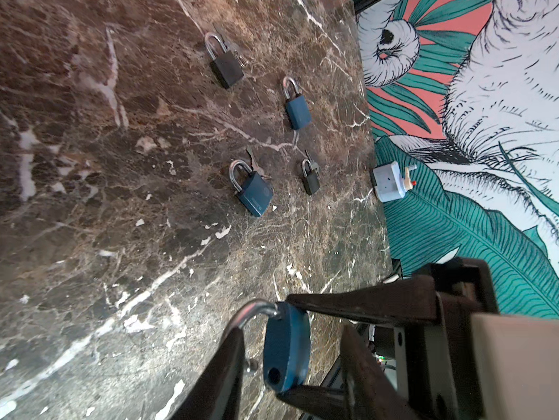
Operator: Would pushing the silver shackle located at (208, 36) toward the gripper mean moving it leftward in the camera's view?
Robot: no
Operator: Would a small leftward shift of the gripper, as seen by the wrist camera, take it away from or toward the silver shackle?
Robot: toward
